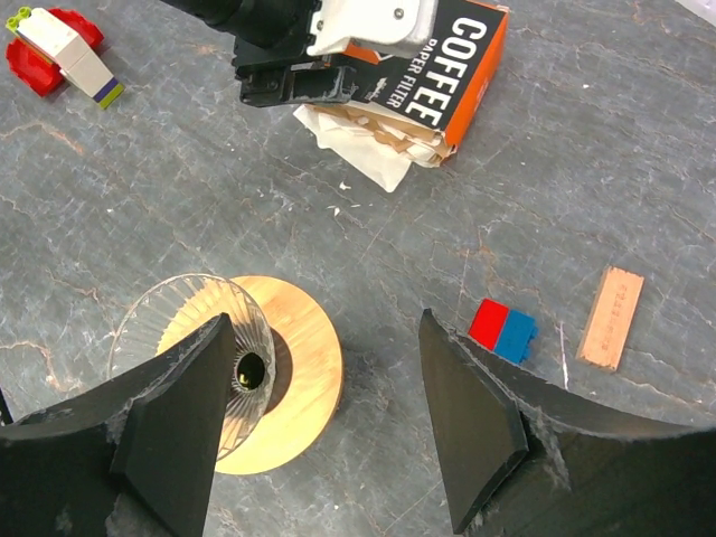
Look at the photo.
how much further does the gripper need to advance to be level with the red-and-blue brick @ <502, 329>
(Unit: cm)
10.1 cm
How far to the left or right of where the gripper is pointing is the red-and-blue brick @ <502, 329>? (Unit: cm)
right by 12.3 cm
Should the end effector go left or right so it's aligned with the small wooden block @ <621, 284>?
right
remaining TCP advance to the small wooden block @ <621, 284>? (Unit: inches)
5.3 in
